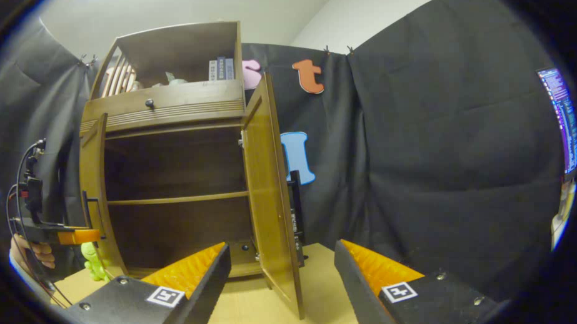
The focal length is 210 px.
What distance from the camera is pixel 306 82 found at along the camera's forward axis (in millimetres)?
1163

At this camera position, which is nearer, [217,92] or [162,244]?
[217,92]

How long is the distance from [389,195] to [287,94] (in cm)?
85.5

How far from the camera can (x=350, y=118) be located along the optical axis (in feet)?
3.756

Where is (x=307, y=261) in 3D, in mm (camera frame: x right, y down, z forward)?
(92, 512, 805)

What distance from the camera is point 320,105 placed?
116.1cm

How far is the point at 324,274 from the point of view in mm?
661

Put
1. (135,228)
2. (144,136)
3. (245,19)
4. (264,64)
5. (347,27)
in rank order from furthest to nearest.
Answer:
(245,19) > (347,27) > (264,64) > (135,228) > (144,136)

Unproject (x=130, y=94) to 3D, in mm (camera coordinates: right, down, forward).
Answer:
(-505, -250, 461)

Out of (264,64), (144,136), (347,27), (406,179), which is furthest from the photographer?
(347,27)

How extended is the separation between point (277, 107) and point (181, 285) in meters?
1.077

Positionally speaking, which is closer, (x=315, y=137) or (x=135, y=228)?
(x=135, y=228)

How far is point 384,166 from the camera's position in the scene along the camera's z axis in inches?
39.50

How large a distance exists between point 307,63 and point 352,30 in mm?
743

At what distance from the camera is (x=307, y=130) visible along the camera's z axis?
1.102 meters

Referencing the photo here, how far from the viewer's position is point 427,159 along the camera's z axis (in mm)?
770

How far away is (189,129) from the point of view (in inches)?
20.72

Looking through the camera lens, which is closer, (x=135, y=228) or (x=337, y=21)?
(x=135, y=228)

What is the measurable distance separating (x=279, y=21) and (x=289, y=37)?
396 millimetres

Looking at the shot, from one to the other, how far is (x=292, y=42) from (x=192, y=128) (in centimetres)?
282.8

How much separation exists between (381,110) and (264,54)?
0.829m

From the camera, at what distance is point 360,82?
1.197 m

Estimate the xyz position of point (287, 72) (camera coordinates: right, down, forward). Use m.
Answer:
(0.001, -0.641, 1.140)
